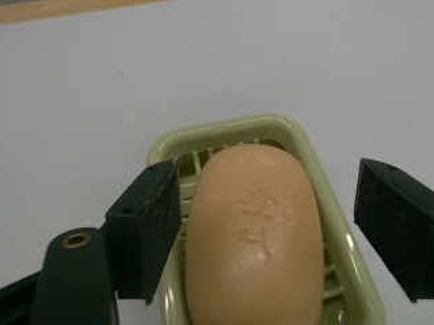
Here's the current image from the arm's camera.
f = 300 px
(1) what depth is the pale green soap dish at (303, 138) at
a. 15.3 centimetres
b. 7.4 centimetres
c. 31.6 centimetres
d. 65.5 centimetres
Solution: a
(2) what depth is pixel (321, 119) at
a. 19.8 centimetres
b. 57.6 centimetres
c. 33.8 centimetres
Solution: a
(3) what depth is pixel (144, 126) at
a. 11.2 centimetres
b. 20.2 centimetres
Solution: b
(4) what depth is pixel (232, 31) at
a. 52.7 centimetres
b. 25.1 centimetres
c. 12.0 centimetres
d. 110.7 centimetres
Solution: b
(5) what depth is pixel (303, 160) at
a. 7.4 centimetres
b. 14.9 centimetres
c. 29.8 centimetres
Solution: b
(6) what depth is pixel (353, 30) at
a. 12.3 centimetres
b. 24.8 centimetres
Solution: b
